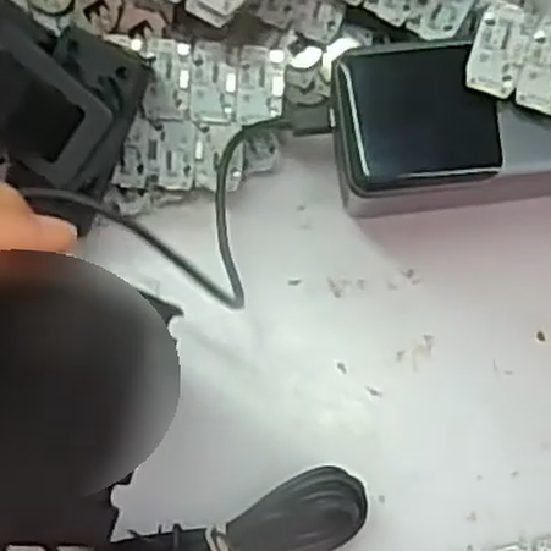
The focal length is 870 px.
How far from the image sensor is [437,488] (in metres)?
0.33

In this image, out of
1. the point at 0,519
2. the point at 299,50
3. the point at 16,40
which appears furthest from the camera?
the point at 299,50

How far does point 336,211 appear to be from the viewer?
36.2cm

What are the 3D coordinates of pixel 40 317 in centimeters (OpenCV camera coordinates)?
(-6.7, 1.3, 26.4)

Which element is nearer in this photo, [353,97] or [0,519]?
[0,519]

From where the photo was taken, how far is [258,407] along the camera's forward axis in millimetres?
340

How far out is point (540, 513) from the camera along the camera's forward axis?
1.066 ft

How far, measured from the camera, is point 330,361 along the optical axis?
346 mm

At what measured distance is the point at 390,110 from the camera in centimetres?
32.1

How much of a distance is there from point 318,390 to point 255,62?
12.9 centimetres

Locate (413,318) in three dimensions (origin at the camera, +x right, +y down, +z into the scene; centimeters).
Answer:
(5.6, 1.7, 34.9)

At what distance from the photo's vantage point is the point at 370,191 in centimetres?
31.9

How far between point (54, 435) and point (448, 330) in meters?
0.16

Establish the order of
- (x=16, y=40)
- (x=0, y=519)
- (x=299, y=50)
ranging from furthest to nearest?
1. (x=299, y=50)
2. (x=16, y=40)
3. (x=0, y=519)

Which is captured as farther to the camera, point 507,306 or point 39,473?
point 507,306

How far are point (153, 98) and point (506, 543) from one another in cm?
22.1

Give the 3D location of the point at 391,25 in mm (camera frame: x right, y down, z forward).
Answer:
(44, -93, 337)

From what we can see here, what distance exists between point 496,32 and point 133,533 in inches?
8.55

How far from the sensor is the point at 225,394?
34.1 cm

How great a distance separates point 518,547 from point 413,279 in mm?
115

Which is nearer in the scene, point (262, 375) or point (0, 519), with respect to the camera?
point (0, 519)

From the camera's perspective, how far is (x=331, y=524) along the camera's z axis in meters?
0.30

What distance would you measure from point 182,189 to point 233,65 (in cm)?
5.2
